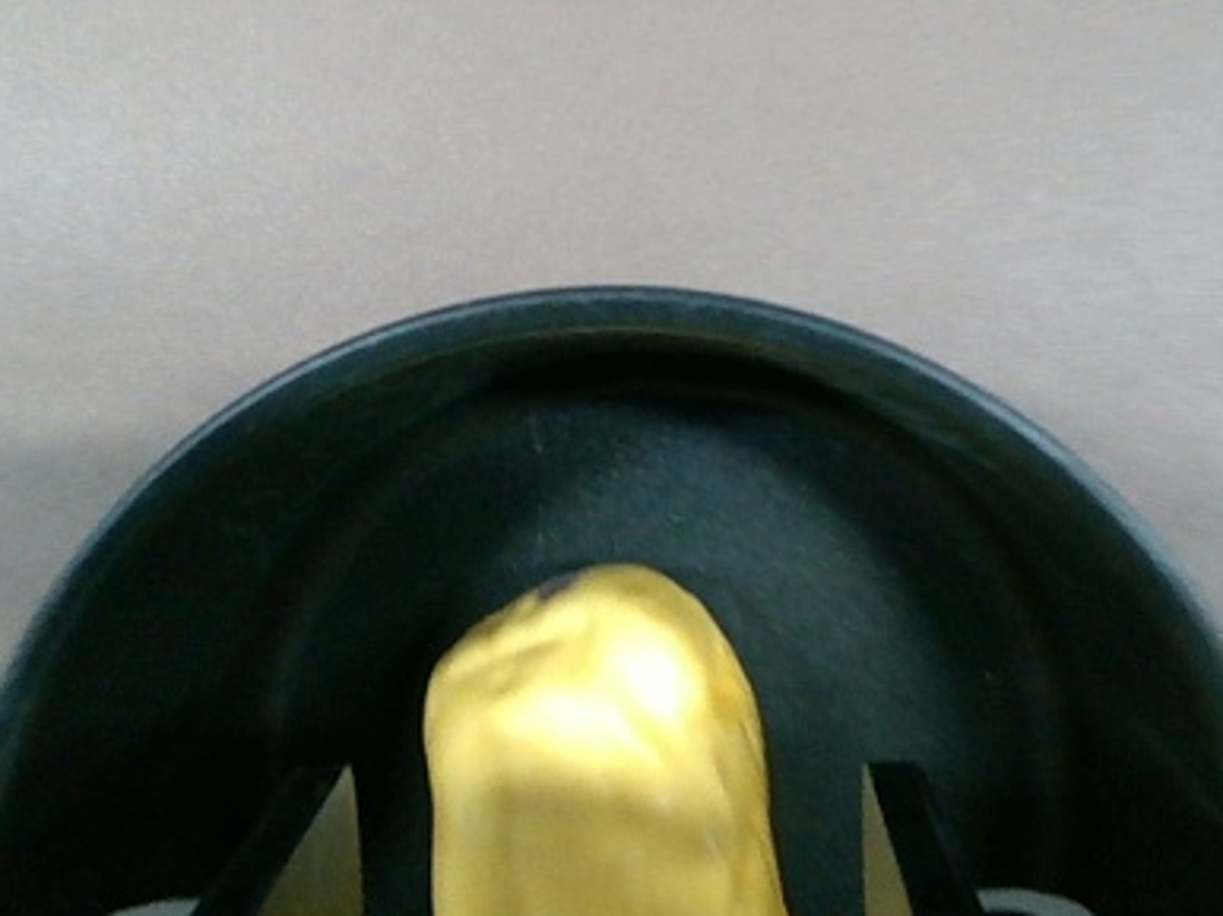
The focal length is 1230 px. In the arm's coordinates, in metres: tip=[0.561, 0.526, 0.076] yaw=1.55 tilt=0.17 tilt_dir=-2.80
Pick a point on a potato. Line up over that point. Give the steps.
Potato: pixel (609, 778)
Where the gripper would land: (626, 762)
Error right in the picture ≈ -0.003 m
Error up in the picture ≈ -0.002 m
Picture right, in the arm's axes = (cos(yaw), sin(yaw)) = (cos(1.55), sin(1.55)) = (0.021, 1.000)
Picture up, in the arm's axes = (-sin(yaw), cos(yaw)) = (-1.000, 0.021)
Move = error right × picture right + error up × picture up = -0.003 × (0.021, 1.000) + (-0.002) × (-1.000, 0.021) = (0.002, -0.003) m
New position = tip + move = (0.561, 0.526) + (0.002, -0.003) = (0.563, 0.523) m
Distance to move = √(0.002² + (-0.003)²) = 0.004 m
Lined up before moving (within 0.02 m)? 0.004 < 0.02, so yes
